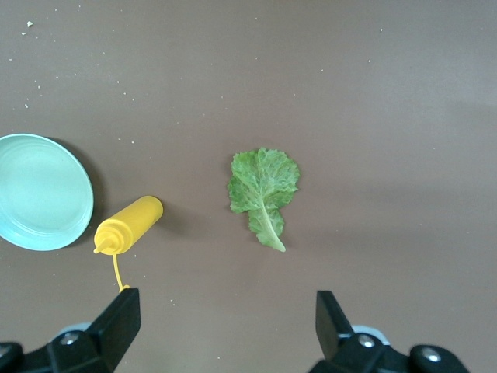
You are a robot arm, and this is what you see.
Project the fingertip-to-bottle near (118,232) vector onto the approach axis: how long is it? No need to be exact. 207 millimetres
Please estimate the fingertips' distance from the green lettuce leaf near (261,186). No need to be exact. 327 millimetres
What lateral offset separates the bottle near (118,232) from the gripper's fingertips? No need to be exact. left by 151 millimetres
